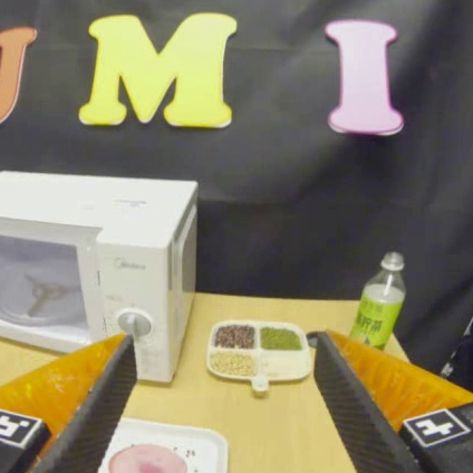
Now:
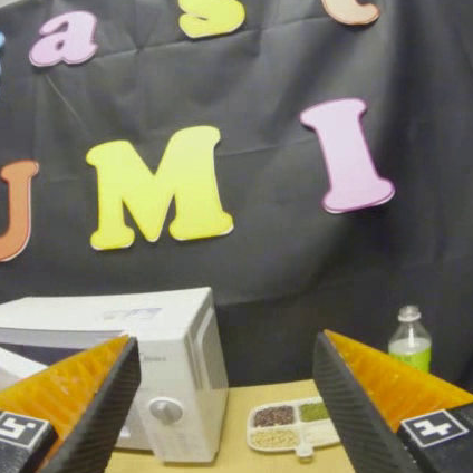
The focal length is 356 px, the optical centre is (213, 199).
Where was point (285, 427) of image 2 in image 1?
[244, 352]
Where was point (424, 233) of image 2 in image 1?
[418, 175]
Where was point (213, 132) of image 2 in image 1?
[230, 22]
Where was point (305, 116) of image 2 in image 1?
[330, 28]
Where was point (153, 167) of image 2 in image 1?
[159, 47]
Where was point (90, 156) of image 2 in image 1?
[94, 28]
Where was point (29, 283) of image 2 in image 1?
[7, 154]
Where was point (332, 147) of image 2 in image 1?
[351, 66]
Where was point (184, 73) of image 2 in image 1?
out of view
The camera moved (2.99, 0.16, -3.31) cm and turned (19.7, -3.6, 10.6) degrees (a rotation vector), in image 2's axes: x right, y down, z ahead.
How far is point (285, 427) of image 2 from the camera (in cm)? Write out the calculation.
Same point in image 1: (244, 352)
Lens distortion: too large to triangulate
Estimated depth ≈ 44.4 cm
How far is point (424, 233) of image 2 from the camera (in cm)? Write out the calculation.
Same point in image 1: (418, 175)
Lens distortion: too large to triangulate
Estimated depth ≈ 71.9 cm
